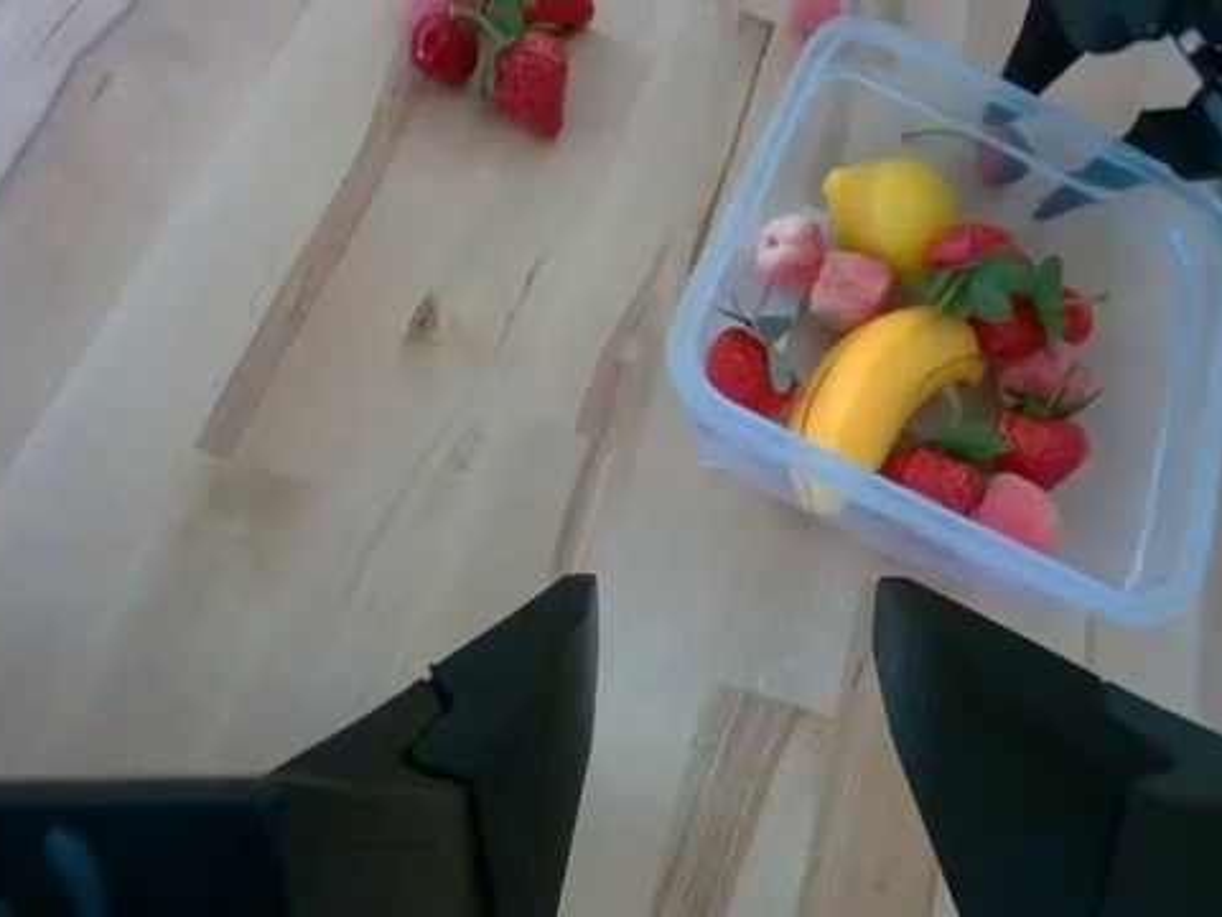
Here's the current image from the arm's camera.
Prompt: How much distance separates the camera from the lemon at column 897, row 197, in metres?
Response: Around 0.296 metres

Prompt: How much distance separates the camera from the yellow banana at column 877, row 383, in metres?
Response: Around 0.273 metres

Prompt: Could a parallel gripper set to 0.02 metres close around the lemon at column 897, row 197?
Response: No

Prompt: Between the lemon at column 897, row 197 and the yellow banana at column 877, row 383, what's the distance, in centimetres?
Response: Around 7.4 centimetres

